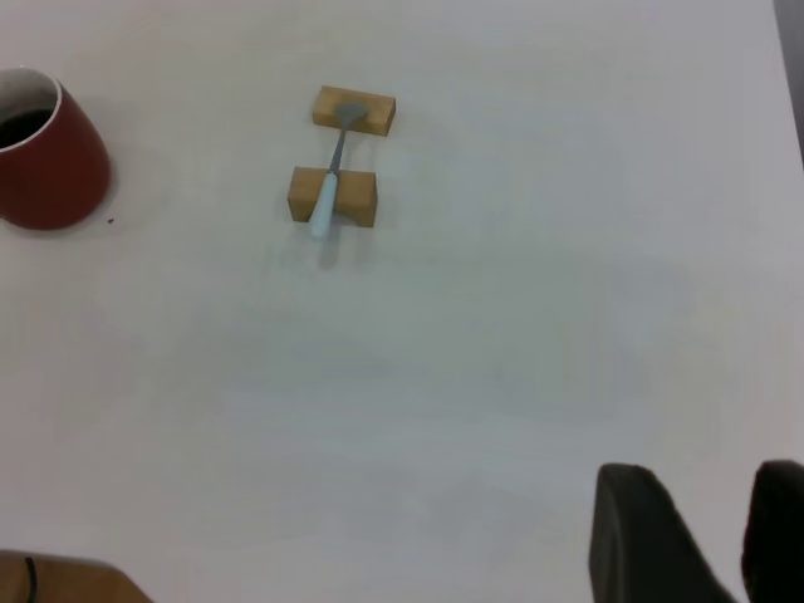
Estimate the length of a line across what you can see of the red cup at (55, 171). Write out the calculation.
Physical span: about 10.6 cm
Endpoints: (55, 79), (55, 228)
Span in the image = 228 - 79 = 149 px
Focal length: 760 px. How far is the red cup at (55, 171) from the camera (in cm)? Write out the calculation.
Depth = focal length * physical span / span in the image = 760 * 10.6 / 149 = 54.1 cm
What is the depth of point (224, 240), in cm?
57.1
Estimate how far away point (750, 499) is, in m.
0.469
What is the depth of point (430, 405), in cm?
50.3
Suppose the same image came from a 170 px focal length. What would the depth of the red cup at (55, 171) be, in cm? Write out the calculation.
Depth = focal length * physical span / span in the image = 170 * 10.6 / 149 = 12.1 cm
